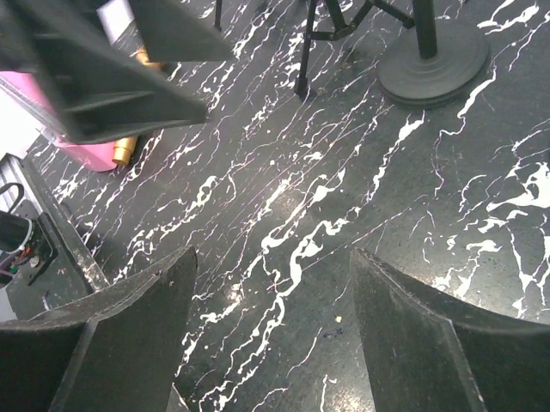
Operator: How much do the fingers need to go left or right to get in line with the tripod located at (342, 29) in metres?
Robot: 0.082 m right
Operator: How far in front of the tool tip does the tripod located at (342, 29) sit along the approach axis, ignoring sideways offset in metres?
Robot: about 0.348 m
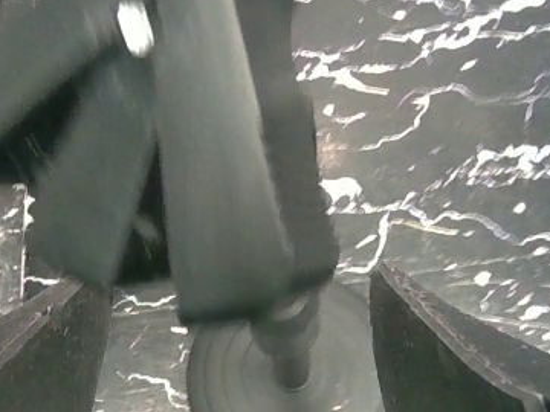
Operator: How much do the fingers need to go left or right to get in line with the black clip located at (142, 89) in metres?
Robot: 0.009 m left
